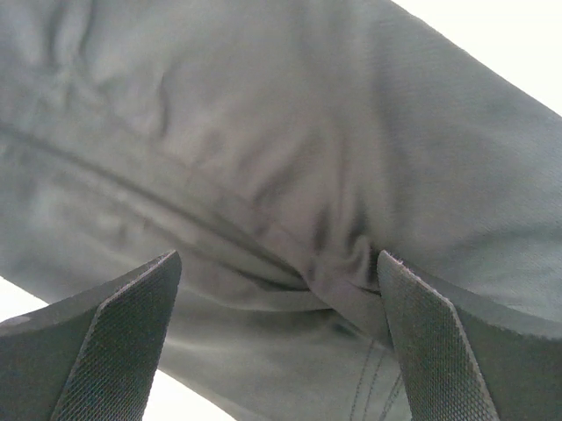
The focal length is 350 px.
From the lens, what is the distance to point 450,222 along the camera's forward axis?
0.13 meters

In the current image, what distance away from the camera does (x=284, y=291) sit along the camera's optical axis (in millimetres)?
166

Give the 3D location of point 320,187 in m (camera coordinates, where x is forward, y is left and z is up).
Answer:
(0.147, -0.017, 0.012)

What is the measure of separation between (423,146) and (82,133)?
0.539 ft

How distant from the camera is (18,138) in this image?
0.19m

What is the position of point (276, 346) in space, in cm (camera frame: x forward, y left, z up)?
(17.9, 0.3, -6.9)

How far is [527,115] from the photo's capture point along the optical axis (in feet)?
0.39

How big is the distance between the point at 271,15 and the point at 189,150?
0.07 meters

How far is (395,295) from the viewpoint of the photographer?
12.5cm

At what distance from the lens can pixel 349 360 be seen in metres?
0.17

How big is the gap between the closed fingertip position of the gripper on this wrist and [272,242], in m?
0.01

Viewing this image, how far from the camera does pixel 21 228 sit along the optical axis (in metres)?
0.21

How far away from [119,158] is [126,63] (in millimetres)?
46

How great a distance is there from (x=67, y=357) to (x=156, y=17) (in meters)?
0.14

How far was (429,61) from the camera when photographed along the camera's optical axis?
12.5cm

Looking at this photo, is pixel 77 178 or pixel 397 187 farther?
pixel 77 178

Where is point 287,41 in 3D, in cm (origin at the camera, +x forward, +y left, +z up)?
(13.6, -0.2, 6.9)

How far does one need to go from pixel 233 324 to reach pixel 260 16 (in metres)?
0.14

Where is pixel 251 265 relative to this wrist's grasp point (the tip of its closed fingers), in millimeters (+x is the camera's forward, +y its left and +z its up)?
(20, 13, -6)

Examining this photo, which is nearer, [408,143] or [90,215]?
[408,143]

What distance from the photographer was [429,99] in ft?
0.42

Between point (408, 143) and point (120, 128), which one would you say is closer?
point (408, 143)

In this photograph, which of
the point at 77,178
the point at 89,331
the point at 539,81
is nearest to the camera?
the point at 89,331

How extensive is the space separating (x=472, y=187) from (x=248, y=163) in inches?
3.56

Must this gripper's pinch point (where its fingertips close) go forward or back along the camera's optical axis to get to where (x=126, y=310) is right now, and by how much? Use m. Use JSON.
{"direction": "back", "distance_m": 0.052}

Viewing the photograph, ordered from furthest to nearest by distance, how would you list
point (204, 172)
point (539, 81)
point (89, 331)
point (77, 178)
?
point (77, 178)
point (204, 172)
point (539, 81)
point (89, 331)

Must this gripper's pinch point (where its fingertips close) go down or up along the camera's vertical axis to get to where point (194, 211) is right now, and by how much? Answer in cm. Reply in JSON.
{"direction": "up", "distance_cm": 2.0}
